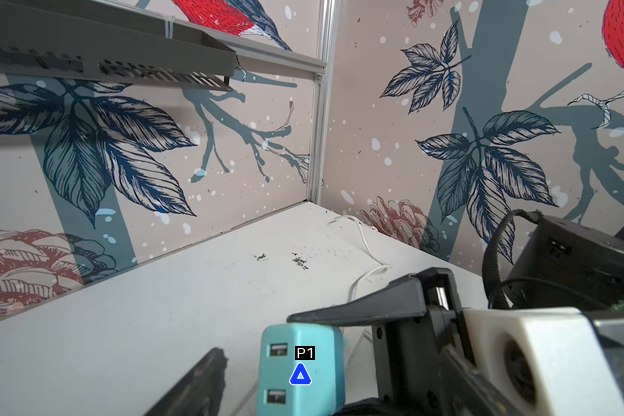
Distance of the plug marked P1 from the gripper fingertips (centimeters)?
3.0
